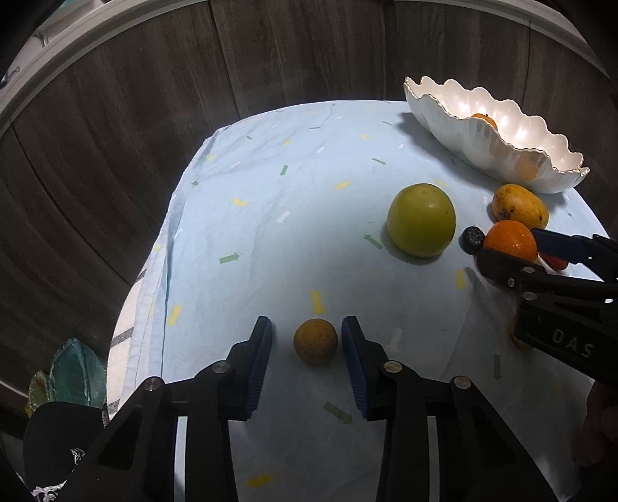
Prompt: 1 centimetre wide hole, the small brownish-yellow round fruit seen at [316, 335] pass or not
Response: No

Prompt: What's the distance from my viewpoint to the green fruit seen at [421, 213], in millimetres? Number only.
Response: 125

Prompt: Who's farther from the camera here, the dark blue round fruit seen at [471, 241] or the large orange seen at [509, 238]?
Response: dark blue round fruit

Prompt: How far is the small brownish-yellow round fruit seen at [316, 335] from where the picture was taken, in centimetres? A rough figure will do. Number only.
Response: 11

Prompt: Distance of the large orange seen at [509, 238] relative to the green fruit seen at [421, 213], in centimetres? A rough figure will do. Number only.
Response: 7

